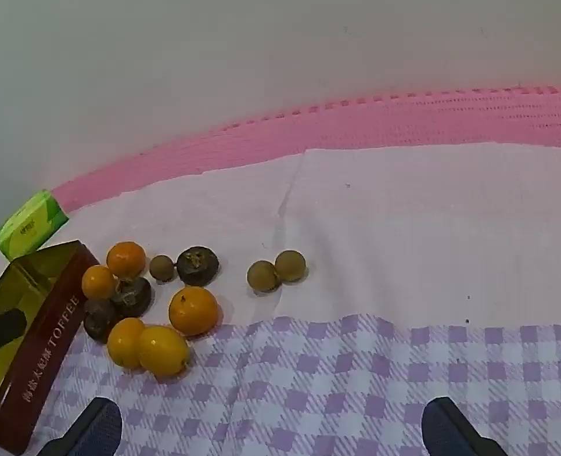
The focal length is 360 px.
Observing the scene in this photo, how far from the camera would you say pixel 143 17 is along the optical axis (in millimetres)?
508

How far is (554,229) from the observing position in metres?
0.233

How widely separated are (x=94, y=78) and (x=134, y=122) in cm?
12.8

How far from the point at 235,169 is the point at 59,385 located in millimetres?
318

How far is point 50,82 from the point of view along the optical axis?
591 mm

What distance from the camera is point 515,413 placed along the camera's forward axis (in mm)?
146

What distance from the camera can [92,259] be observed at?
1.174 ft

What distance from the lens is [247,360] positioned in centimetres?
22.8

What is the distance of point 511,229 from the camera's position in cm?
24.7

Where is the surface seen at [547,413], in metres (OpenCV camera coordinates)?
(0.152, 0.093, 0.137)

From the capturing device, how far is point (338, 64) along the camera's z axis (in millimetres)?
532

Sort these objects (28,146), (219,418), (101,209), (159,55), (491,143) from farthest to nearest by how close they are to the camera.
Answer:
1. (28,146)
2. (159,55)
3. (101,209)
4. (491,143)
5. (219,418)

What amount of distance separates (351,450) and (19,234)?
0.592m

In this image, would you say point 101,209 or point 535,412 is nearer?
point 535,412

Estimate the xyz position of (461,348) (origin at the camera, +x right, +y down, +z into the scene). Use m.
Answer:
(0.112, 0.069, 0.189)

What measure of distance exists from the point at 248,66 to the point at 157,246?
0.356 m

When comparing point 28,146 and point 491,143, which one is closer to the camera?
point 491,143

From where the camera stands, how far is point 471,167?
32.1cm

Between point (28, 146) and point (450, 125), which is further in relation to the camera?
point (28, 146)

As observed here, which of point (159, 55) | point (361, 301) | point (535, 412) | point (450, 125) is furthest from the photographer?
point (159, 55)

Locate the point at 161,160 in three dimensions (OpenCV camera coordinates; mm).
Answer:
(-194, -118, 564)

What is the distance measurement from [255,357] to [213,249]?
0.134 meters

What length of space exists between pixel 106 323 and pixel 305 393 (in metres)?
0.194
